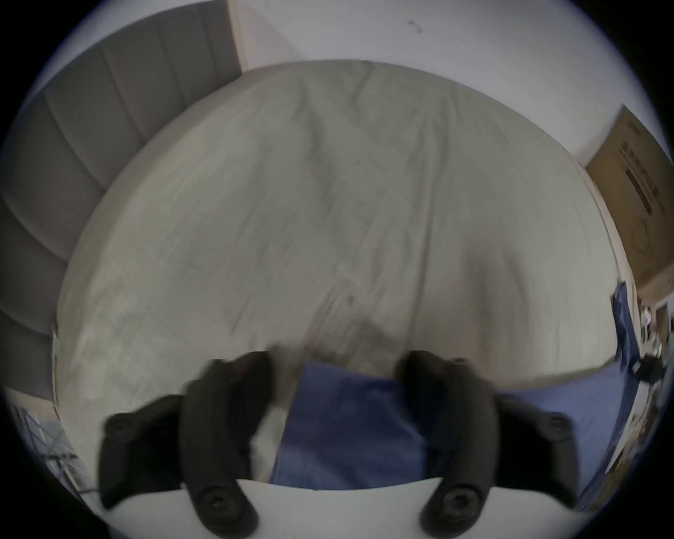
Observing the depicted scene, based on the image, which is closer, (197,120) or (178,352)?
(178,352)

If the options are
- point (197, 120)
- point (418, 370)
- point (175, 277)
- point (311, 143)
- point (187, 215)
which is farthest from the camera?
point (197, 120)

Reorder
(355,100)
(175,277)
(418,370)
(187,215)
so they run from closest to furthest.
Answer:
(418,370) < (175,277) < (187,215) < (355,100)

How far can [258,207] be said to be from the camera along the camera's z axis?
13.0 centimetres

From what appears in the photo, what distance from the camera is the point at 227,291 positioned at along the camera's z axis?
10.7 cm

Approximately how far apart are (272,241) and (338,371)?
0.084 metres

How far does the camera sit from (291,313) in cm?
10.2

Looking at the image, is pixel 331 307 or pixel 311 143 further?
pixel 311 143

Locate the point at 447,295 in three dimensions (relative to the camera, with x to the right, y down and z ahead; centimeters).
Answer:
(6.4, 1.5, 10.4)

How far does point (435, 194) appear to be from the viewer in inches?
5.26

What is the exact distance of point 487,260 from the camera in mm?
113

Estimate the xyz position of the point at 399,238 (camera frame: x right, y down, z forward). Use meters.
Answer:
(0.038, -0.020, 0.118)

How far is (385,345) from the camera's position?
96 millimetres

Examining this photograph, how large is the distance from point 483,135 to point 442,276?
0.821ft

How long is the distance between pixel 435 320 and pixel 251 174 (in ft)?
0.565

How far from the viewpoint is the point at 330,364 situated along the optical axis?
0.092 metres

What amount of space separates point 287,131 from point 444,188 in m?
0.163

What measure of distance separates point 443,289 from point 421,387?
2.22 inches

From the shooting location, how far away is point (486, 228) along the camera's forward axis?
0.403 feet

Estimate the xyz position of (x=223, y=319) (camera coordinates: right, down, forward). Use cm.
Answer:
(-6.5, 2.8, 10.1)

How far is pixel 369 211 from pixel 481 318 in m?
0.099

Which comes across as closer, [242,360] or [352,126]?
[242,360]

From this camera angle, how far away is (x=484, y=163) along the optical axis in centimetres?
15.7
